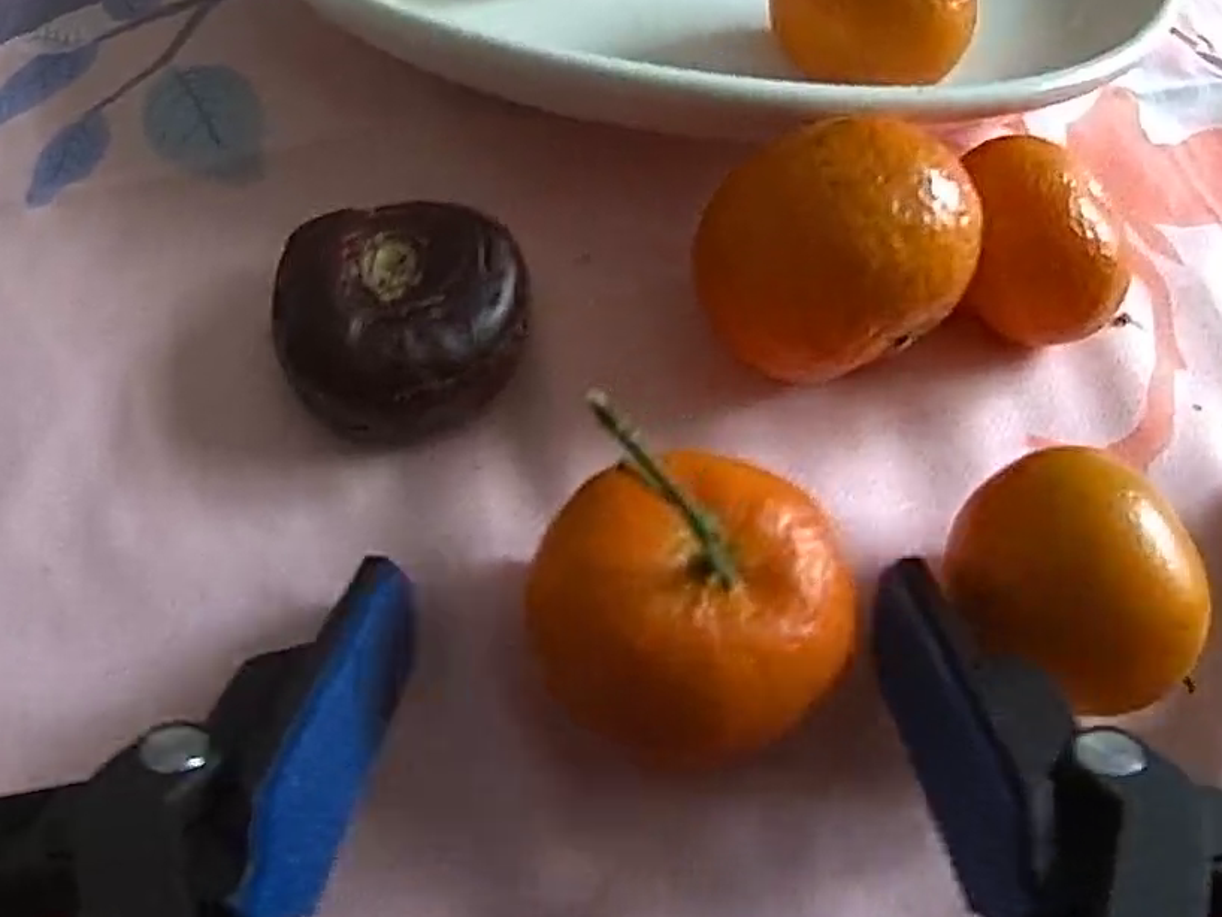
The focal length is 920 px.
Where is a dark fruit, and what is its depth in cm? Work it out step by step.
Position in the image: (402, 308)
Edges: (272, 321), (528, 321)
Size in the image = 528 - 272 = 256 px
Real size ≈ 3.9 cm
Distance = focal length × real size / size in the image = 920 × 3.9 / 256 = 14.0 cm
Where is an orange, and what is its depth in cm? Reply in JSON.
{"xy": [1074, 571], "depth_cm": 10.0}
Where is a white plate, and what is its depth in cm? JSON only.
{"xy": [652, 32], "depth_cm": 18.7}
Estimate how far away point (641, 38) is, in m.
0.18
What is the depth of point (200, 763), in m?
0.07
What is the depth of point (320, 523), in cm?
12.8
